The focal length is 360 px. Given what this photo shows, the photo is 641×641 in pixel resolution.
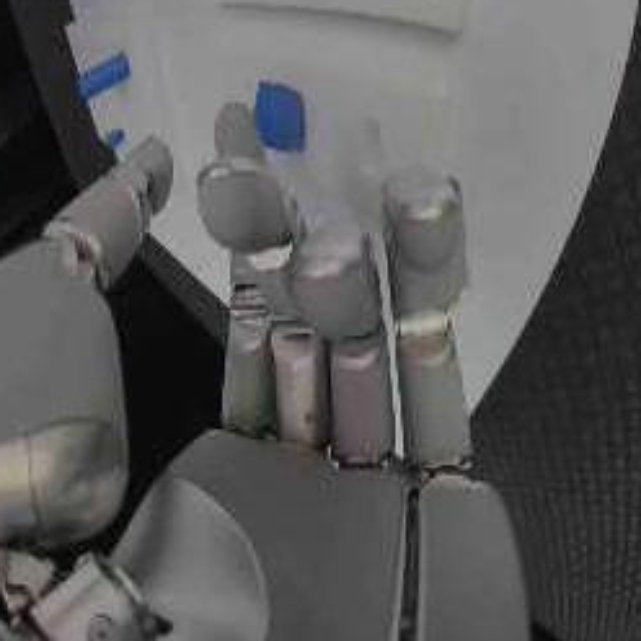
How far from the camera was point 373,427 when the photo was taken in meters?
0.10

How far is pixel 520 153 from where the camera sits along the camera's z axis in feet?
0.35

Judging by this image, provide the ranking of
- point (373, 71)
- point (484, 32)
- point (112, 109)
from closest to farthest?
point (484, 32) → point (373, 71) → point (112, 109)

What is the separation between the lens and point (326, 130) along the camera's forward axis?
0.457 feet

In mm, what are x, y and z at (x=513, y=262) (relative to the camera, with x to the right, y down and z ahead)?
(75, -15, 130)

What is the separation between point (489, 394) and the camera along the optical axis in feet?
0.59

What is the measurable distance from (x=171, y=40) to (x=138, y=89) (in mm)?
54

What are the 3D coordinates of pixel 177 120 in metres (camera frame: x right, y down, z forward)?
(-0.094, -0.108, 0.209)

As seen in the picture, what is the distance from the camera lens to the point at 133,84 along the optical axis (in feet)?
0.66

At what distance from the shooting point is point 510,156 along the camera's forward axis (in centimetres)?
10.8

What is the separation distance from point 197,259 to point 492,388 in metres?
0.26

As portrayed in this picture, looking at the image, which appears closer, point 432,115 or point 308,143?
point 432,115

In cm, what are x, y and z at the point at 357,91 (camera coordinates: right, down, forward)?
(1.7, -6.6, 12.1)

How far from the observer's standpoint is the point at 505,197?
0.386 feet

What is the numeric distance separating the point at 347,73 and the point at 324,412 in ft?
0.31

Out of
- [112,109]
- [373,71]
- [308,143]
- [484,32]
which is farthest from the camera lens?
[112,109]

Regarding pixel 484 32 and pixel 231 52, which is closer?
pixel 484 32

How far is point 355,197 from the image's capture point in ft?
0.50

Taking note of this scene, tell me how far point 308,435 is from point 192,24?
17.0cm

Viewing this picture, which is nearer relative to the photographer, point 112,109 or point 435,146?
point 435,146

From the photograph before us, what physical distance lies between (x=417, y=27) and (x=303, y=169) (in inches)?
3.00

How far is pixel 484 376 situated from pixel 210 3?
0.648 ft

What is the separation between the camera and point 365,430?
0.319 ft
